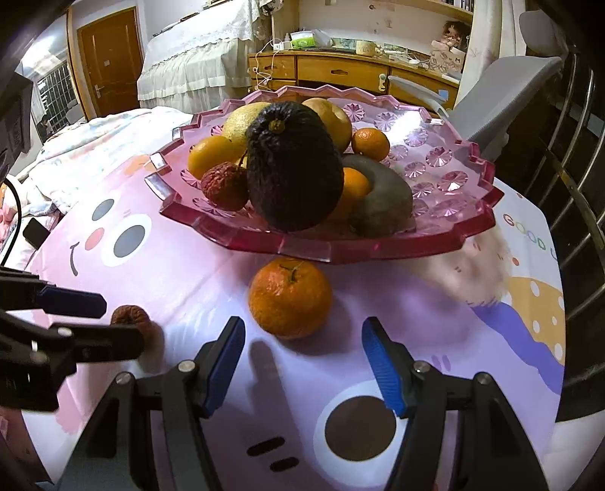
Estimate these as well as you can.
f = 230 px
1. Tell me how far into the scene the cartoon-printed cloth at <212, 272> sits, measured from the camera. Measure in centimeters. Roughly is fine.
16 cm
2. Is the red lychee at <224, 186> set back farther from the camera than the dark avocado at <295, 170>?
yes
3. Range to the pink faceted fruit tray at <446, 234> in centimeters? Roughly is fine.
8 cm
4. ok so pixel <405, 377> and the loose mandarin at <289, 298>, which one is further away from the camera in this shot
the loose mandarin at <289, 298>
